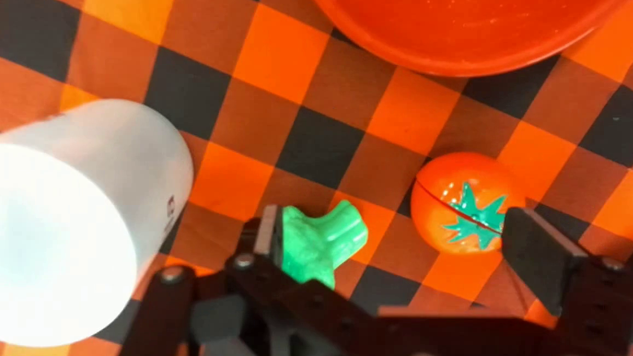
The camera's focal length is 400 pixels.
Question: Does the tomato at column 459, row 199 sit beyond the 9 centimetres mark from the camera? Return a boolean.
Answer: True

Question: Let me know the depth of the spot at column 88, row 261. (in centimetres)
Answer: 14.7 centimetres.

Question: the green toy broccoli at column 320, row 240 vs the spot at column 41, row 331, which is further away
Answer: The green toy broccoli at column 320, row 240.

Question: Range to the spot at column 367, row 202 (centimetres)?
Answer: 25.6 centimetres.

